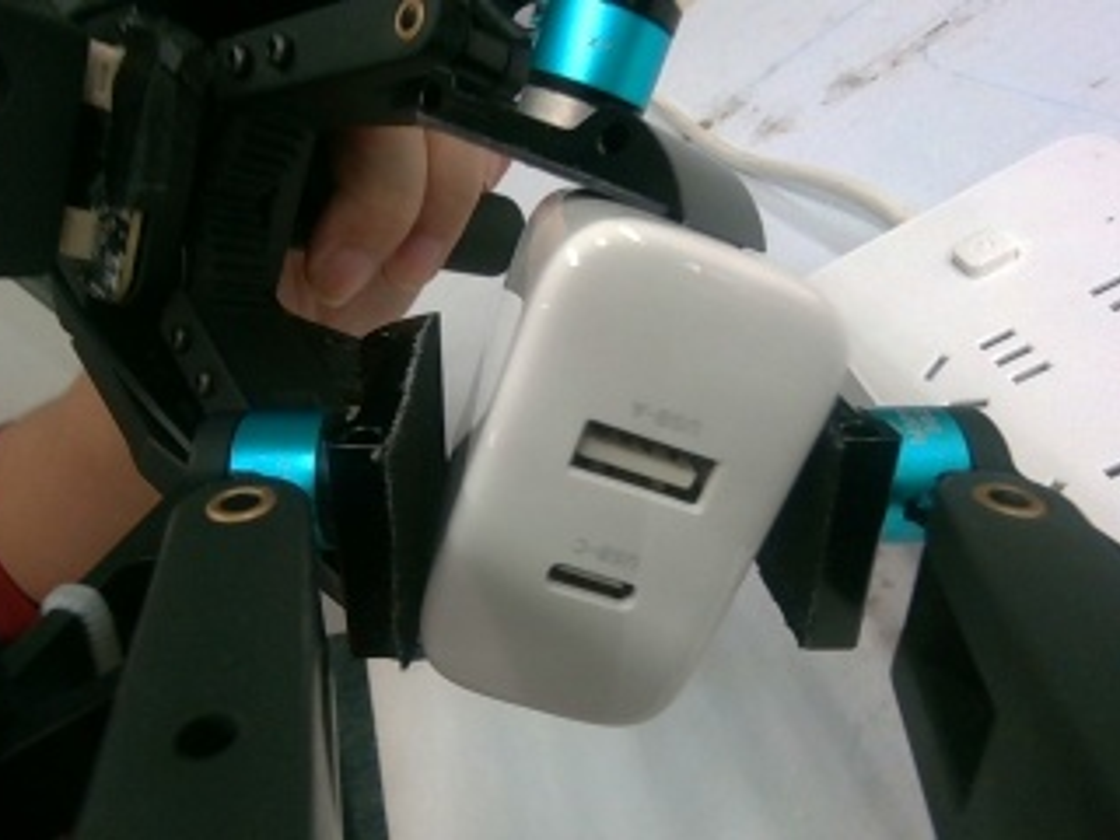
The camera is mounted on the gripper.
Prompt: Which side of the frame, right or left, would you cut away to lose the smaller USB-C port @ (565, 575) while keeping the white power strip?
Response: Left

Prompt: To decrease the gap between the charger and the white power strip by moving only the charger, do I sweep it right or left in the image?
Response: Right

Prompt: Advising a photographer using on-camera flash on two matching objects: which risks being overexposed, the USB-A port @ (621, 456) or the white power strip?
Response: The USB-A port

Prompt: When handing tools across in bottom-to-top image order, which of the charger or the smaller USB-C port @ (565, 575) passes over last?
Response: The charger

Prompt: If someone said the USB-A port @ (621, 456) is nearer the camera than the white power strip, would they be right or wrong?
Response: Right

